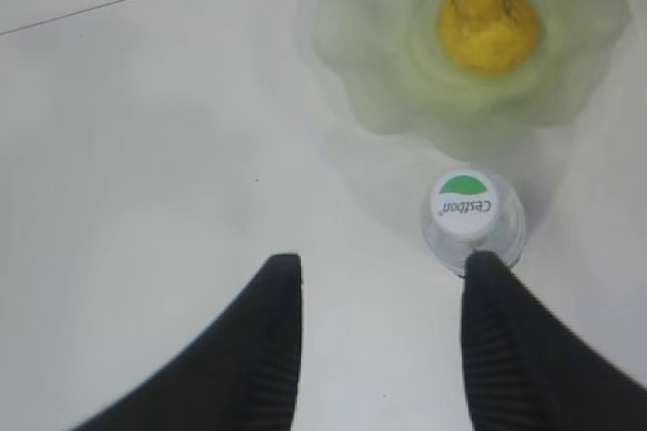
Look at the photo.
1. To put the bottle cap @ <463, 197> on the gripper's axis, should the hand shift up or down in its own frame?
For pointing at the bottle cap @ <463, 197>, the required vertical shift in the gripper's own frame is down.
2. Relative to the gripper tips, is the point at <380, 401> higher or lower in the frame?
In the frame, the point at <380, 401> appears lower than the gripper tips.
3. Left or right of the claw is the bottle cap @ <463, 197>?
The bottle cap @ <463, 197> lies to the gripper's right.
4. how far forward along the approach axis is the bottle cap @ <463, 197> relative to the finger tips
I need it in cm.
The forward distance from the fingertips along the gripper's pointing direction to the bottle cap @ <463, 197> is 15.9 centimeters.
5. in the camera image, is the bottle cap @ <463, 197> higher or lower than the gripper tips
The bottle cap @ <463, 197> is higher in the camera image.
